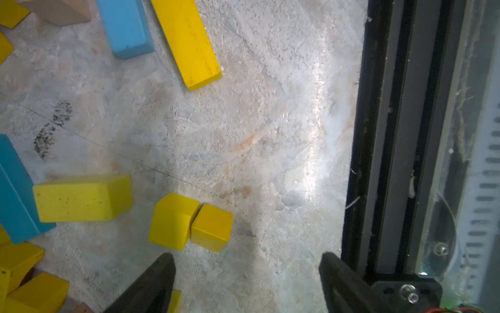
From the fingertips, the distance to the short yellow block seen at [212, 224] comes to 0.055 m.
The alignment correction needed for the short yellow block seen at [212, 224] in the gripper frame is 0.028 m to the left and 0.021 m down.
